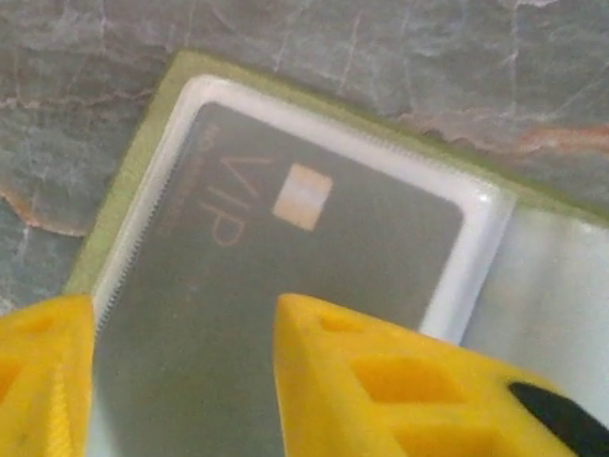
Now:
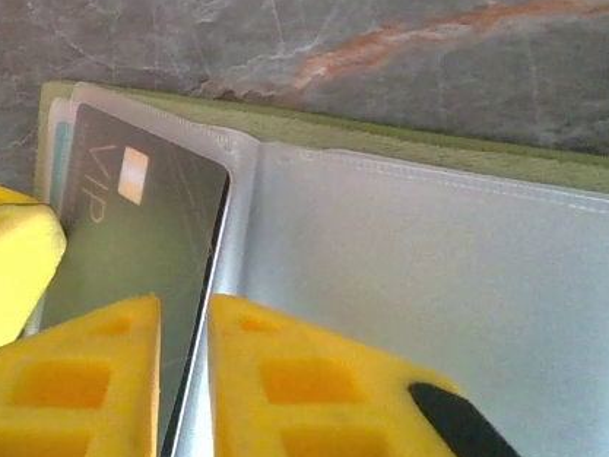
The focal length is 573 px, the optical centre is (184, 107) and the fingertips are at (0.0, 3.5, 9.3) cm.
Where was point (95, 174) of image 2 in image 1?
[228, 188]
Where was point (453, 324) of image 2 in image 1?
out of view
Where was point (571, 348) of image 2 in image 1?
out of view
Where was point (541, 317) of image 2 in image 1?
out of view
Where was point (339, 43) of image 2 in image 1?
[578, 124]
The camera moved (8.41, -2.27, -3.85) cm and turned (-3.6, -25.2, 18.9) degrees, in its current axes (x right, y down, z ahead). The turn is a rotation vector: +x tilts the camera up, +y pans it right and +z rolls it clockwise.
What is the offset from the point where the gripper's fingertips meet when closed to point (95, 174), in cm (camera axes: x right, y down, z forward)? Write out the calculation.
In image 1: (228, 188)
Lens distortion: small
With the camera's turn undone = (228, 188) rotated by (3.6, 25.2, -18.9) degrees = (526, 94)
Parallax in x = 526 - 95 = 431 px
Pixels from centre = 526 - 184 = 342 px
Depth = (focal length * move right - pixels from centre * move ahead) / parallax = (573 * 8.41 - 342 * (-3.85)) / 431 = (4818.93 - (-1316.7)) / 431 = 6135.63 / 431 = 14.2 cm
Right of the camera = (x - centre x) * depth / focal length = (95 - 184) * 14.2 / 573 = -2.2 cm
Down from the camera = (y - centre y) * depth / focal length = (174 - 107) * 14.2 / 573 = 1.7 cm
From the fingertips = (right, down, depth) - fingertips = (-2.2, 1.7, 14.2) - (0.0, 3.5, 9.3) = (-2.2, -1.8, 4.9) cm
If I closed now, would that point be between the fingertips? no
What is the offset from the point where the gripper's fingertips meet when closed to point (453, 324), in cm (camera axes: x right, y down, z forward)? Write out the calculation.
In image 1: out of view, so can't triangulate
Estimated depth ~ 9.1 cm
Right of the camera = (x - centre x) * depth / focal length = (453 - 184) * 9.1 / 573 = 4.3 cm
Down from the camera = (y - centre y) * depth / focal length = (324 - 107) * 9.1 / 573 = 3.4 cm
From the fingertips = (right, down, depth) - fingertips = (4.3, 3.4, 9.1) - (0.0, 3.5, 9.3) = (4.3, -0.1, -0.2) cm
If I closed now, would that point be between the fingertips? maybe
